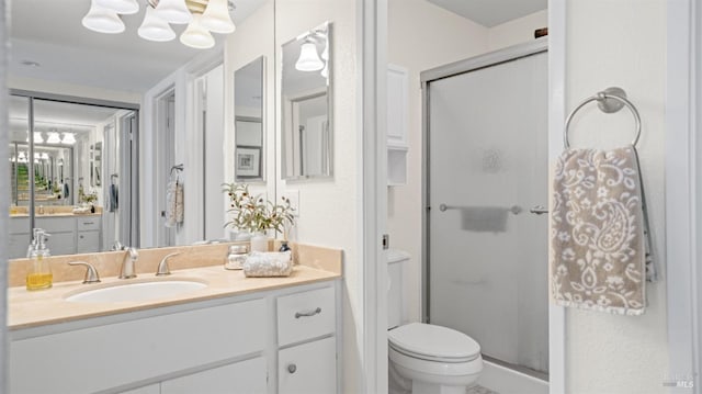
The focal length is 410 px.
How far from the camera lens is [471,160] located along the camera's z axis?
2.61m

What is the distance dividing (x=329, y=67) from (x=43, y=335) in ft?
4.66

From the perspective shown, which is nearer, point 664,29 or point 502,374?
point 664,29

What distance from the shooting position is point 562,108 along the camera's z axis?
108 cm

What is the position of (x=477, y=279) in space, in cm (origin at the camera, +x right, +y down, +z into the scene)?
(80, 52, 257)

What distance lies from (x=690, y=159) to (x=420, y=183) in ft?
6.58

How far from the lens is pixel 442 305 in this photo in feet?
9.07

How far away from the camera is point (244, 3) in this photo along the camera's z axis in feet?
6.77

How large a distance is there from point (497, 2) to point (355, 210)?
85.2 inches

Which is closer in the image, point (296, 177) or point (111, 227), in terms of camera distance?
point (111, 227)

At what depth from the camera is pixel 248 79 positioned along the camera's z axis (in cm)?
217

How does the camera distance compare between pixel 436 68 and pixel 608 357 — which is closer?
pixel 608 357

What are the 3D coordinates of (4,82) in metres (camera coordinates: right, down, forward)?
(-0.20, -0.07, 0.24)

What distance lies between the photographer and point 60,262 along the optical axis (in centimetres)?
156

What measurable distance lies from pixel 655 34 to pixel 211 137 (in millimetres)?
1795

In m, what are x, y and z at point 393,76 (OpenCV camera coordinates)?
(0.25, -0.73, 2.46)

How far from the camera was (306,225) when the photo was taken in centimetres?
196

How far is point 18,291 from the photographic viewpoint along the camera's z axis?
4.63ft

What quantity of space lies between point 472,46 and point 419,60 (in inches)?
26.8

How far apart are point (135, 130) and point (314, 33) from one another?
0.91 m

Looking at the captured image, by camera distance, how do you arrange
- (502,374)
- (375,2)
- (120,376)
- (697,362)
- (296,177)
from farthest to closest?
(502,374), (296,177), (375,2), (120,376), (697,362)

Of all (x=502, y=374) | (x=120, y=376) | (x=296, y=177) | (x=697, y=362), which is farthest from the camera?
(x=502, y=374)

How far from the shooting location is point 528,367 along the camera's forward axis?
2.30m
